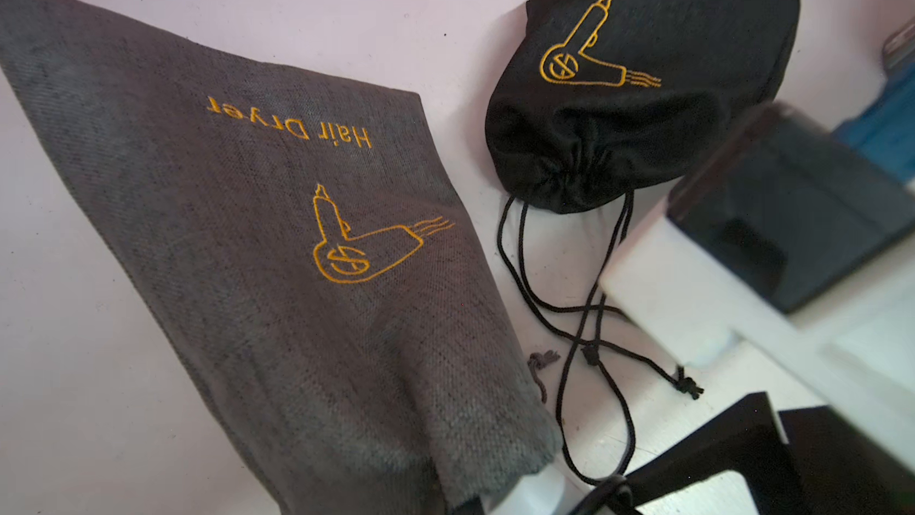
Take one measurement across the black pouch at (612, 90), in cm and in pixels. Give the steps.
Actual span ≈ 17.3 cm
Edges: (493, 90), (777, 90)
Span in the image = 777 - 493 = 284 px
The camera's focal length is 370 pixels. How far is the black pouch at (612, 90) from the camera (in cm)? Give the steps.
Distance = focal length · actual span / span in the image = 370 · 17.3 / 284 = 22.5 cm
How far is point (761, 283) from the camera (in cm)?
7.2
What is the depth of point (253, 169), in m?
0.163
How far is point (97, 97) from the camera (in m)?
0.133
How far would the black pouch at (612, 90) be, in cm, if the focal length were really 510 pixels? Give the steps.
Distance = focal length · actual span / span in the image = 510 · 17.3 / 284 = 31.1 cm
